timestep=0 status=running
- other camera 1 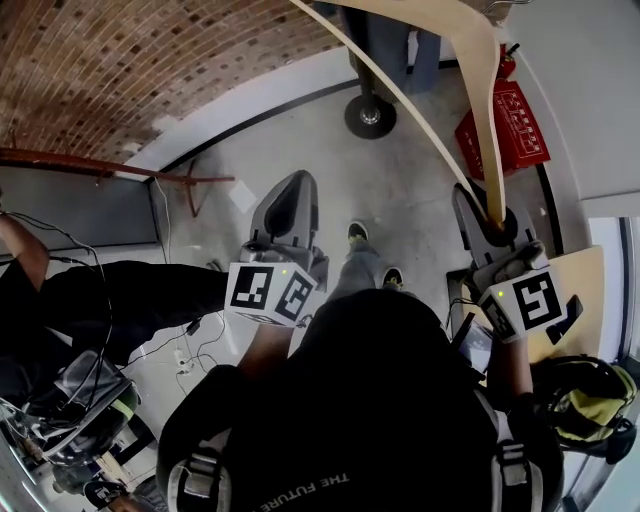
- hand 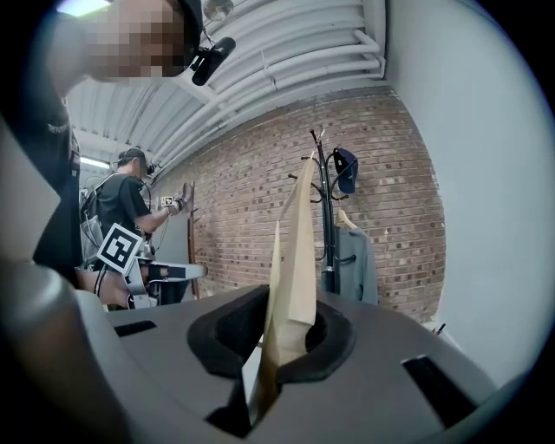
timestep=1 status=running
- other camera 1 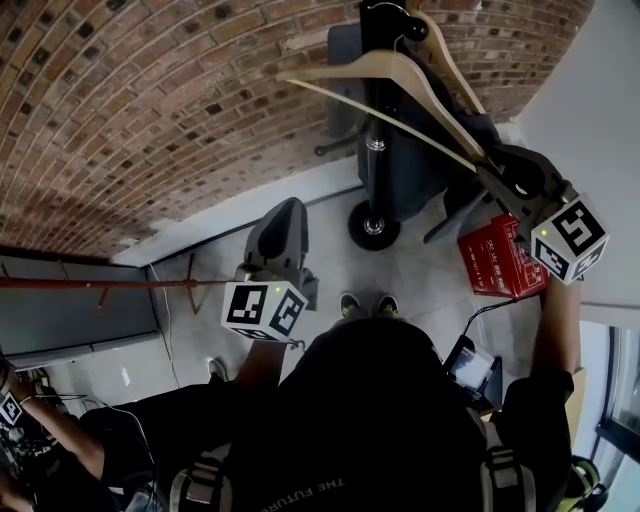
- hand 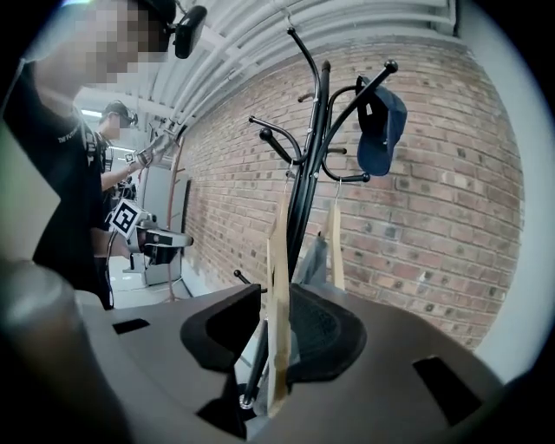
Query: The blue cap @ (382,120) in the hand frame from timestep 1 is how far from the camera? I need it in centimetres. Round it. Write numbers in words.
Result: Twenty-six centimetres.
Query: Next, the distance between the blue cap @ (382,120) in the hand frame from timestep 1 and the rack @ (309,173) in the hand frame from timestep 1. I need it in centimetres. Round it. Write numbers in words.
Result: Thirty centimetres.
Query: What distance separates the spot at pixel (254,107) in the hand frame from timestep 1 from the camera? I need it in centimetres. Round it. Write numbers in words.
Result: Eighty-three centimetres.
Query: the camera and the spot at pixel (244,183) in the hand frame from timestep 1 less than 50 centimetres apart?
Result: No.
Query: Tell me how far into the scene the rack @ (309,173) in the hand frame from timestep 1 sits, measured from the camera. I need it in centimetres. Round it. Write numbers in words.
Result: Twenty-six centimetres.
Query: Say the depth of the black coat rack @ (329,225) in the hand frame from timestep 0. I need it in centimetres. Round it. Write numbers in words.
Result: Sixty-six centimetres.
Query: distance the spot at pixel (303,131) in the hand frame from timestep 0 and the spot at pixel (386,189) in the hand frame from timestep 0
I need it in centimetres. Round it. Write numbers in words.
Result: Eighty-six centimetres.
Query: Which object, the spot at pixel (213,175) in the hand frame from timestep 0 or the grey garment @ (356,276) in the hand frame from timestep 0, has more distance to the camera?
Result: The spot at pixel (213,175) in the hand frame from timestep 0.
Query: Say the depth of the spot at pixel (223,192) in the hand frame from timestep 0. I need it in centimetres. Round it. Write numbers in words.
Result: One hundred thirty-nine centimetres.
